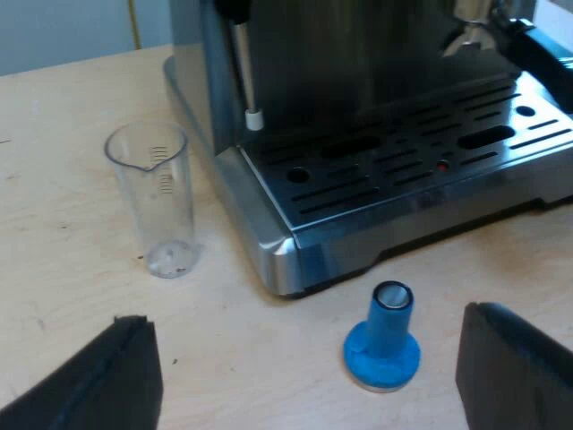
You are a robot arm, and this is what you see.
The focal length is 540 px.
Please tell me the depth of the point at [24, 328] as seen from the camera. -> ~0.390 m
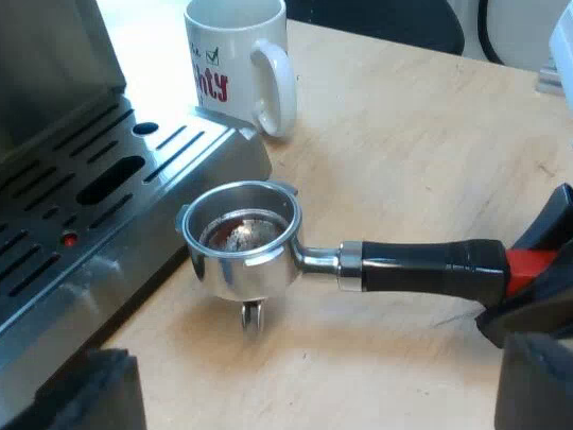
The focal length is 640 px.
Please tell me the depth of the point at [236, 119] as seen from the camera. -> ~0.473 m
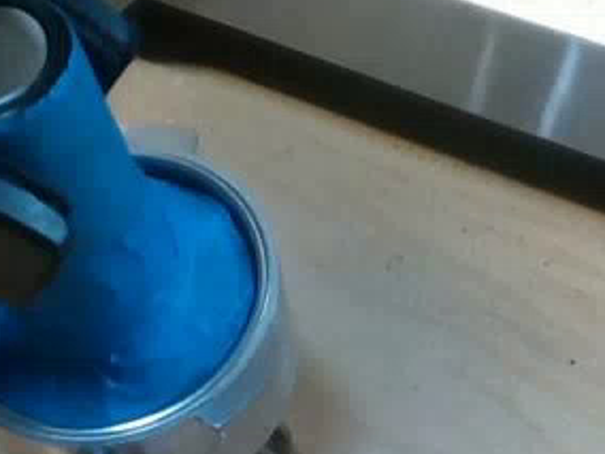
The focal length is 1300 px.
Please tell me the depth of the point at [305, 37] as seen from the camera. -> ~0.308 m
